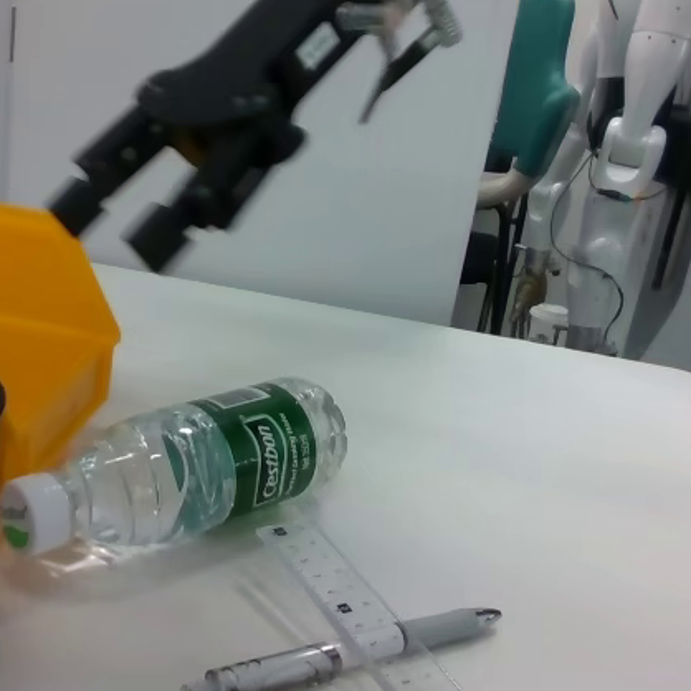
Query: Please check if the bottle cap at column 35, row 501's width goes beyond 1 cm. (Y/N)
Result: Y
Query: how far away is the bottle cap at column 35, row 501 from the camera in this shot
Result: around 40.3 cm
